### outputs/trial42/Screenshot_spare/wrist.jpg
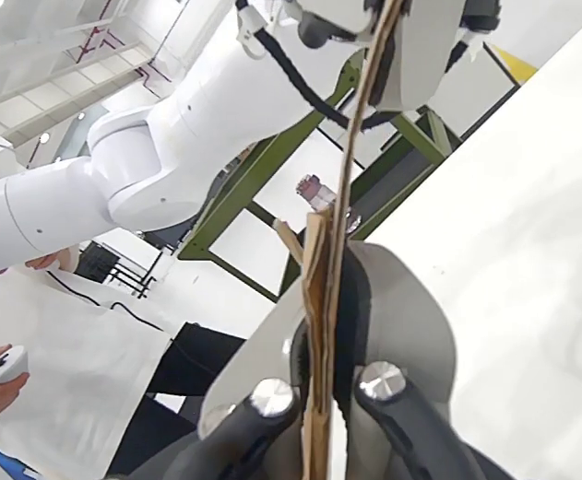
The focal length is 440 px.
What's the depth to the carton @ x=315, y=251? Approximately 11 centimetres.
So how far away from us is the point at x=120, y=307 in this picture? It's 98 centimetres away.
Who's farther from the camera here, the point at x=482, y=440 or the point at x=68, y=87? The farther one is the point at x=68, y=87.
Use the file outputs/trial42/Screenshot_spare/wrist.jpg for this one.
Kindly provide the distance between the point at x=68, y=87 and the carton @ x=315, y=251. It's about 713 centimetres.
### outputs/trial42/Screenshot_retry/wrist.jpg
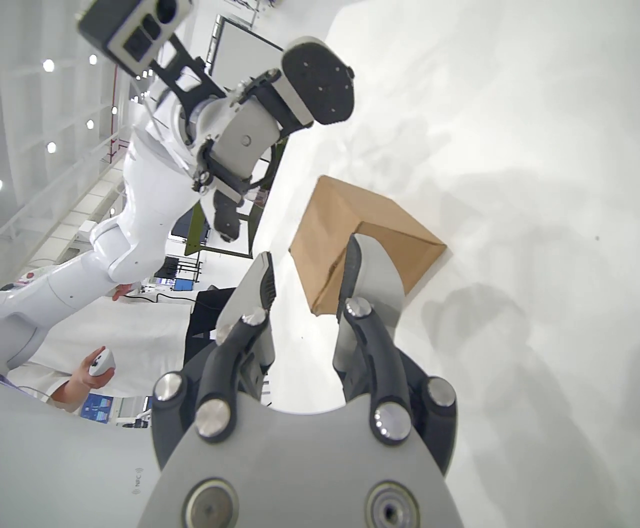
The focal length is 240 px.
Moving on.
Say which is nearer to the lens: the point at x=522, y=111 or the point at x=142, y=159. I'd say the point at x=522, y=111.
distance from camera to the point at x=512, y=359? It's roughly 12 centimetres from the lens.
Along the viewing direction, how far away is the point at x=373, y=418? Somewhere near 5 centimetres.
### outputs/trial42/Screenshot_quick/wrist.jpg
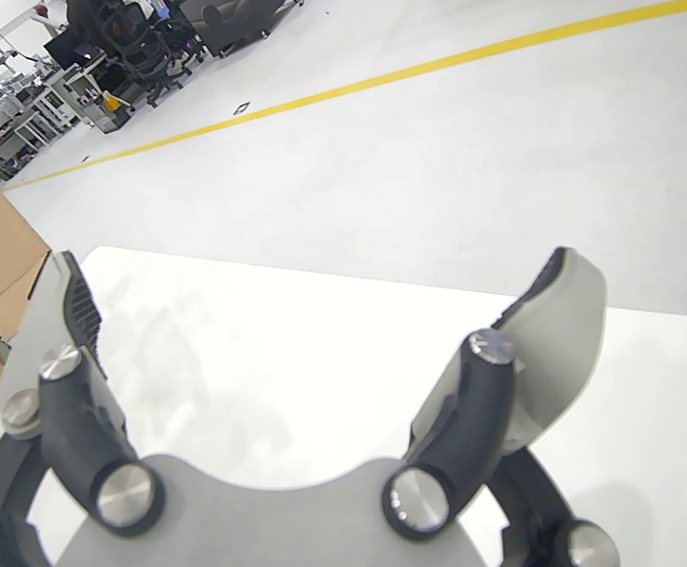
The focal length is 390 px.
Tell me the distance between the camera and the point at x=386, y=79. It's about 179 centimetres away.
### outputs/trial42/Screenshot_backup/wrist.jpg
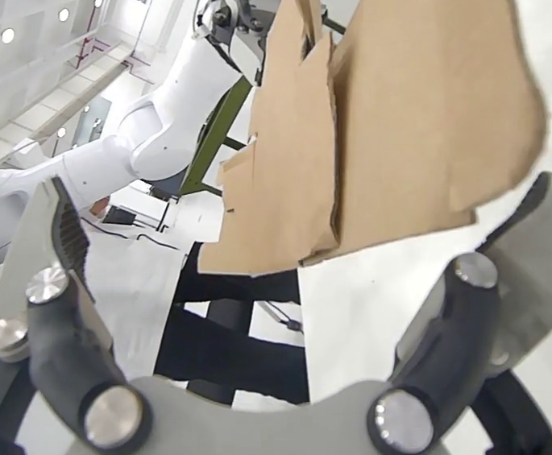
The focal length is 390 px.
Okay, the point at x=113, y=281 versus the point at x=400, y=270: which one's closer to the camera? The point at x=400, y=270 is closer to the camera.
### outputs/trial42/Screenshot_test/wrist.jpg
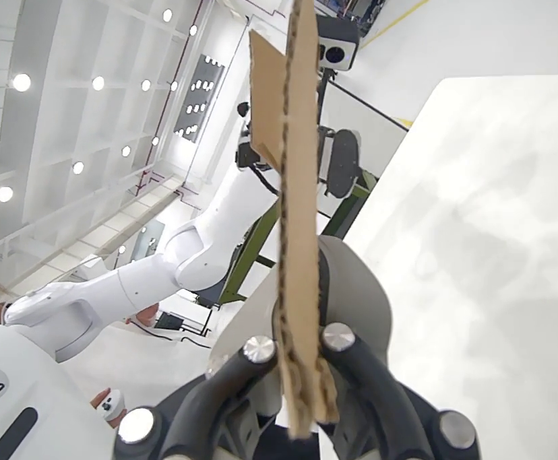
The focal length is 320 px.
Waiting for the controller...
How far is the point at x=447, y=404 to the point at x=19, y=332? The distance is about 63 centimetres.
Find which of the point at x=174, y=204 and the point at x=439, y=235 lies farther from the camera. I think the point at x=174, y=204.
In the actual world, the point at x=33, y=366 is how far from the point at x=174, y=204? That's roughly 653 centimetres.
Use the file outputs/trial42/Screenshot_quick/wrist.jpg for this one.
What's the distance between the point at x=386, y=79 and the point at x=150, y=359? approx 177 centimetres
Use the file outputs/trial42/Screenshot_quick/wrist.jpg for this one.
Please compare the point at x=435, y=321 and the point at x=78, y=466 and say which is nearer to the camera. It looks like the point at x=78, y=466 is nearer.
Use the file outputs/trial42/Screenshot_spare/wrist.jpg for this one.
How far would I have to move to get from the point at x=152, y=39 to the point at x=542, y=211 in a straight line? Just about 712 centimetres.
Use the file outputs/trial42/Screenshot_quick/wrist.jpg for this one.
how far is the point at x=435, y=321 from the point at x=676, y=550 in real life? Around 19 centimetres.
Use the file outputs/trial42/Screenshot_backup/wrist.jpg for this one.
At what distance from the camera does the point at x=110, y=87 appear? Close to 616 centimetres.
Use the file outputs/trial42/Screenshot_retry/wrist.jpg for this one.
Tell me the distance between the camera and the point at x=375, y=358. Close to 7 centimetres.
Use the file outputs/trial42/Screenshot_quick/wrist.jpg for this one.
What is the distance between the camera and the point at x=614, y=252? The point at x=614, y=252 sits about 94 centimetres away.
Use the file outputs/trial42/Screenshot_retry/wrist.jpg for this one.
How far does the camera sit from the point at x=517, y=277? I'd estimate 13 centimetres.
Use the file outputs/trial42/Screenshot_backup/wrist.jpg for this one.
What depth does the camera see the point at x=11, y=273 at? 9 centimetres, roughly.
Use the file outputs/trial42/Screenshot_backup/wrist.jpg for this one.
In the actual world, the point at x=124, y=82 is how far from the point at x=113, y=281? 622 centimetres
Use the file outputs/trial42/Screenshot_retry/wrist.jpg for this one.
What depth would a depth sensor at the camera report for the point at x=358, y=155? That's 29 centimetres.
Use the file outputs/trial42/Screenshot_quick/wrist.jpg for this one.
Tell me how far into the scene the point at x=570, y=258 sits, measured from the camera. Close to 9 centimetres.
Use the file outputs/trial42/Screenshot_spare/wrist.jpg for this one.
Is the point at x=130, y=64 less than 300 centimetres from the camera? no
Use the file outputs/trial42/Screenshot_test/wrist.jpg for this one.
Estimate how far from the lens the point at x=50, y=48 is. Maybe 426 centimetres.
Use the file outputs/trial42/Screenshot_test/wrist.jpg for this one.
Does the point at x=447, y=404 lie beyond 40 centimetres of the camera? no
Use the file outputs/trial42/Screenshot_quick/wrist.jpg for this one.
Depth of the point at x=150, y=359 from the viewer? 47 centimetres from the camera.
